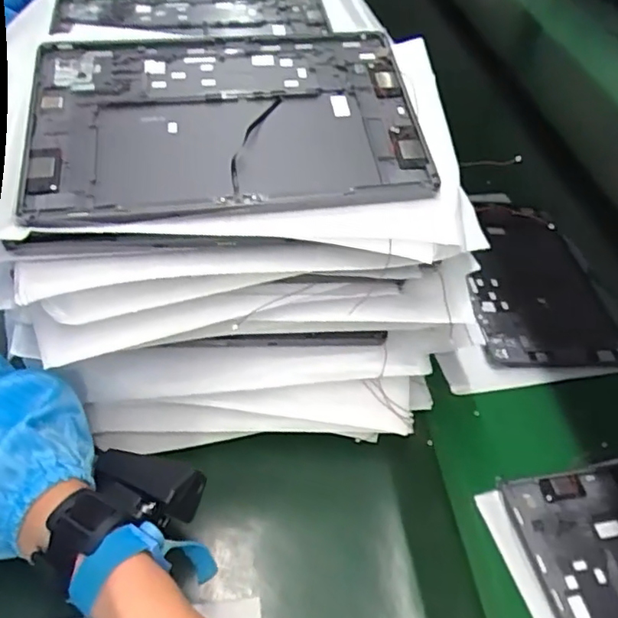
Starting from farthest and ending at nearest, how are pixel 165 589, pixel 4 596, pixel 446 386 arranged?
pixel 446 386 > pixel 4 596 > pixel 165 589

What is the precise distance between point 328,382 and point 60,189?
225 millimetres

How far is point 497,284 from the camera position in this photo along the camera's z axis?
0.639 m

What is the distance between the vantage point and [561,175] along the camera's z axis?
31.46 inches

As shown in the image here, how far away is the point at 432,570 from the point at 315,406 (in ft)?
0.473

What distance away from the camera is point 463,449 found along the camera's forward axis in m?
0.492

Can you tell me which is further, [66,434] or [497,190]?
[497,190]

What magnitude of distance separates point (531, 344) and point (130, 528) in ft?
1.366

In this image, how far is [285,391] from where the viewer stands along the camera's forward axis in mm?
443

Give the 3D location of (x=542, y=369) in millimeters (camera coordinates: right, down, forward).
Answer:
(221, 58, 566)

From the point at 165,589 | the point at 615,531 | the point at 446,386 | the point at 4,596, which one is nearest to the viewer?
the point at 165,589

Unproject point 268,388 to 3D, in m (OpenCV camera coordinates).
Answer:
(-0.030, 0.059, 0.443)

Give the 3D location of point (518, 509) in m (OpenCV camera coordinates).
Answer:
(0.163, 0.156, 0.465)

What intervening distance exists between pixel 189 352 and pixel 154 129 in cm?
15.7

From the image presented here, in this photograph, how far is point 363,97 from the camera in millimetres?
427

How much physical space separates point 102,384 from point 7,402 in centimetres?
7.2

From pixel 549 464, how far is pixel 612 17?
1352 mm

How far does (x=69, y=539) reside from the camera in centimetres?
32.6

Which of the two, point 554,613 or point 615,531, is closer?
point 554,613

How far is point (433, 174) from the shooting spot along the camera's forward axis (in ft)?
1.247

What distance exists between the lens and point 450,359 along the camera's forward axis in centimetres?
55.2

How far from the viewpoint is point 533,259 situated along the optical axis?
2.279ft
